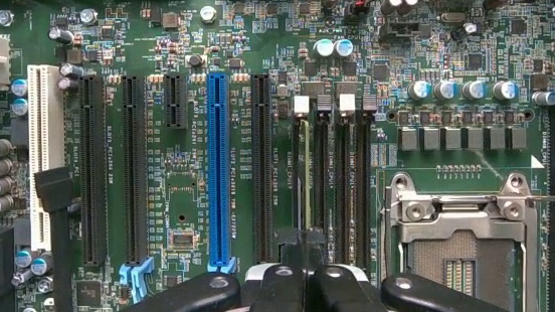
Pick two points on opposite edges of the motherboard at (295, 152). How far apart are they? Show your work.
True size ≈ 26.6 cm
Edges: (9, 164), (550, 142)
Size in the image = √((550 − 9)² + (164 − 142)²) = 541 px
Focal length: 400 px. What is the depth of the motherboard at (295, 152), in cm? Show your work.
Distance = focal length × true size / size in the image = 400 × 26.6 / 541 = 19.7 cm
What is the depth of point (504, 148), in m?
0.18
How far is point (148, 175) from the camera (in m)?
0.19
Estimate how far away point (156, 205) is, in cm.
19.4
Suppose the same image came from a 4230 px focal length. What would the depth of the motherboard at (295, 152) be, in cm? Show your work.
Distance = focal length × true size / size in the image = 4230 × 26.6 / 541 = 208.0 cm
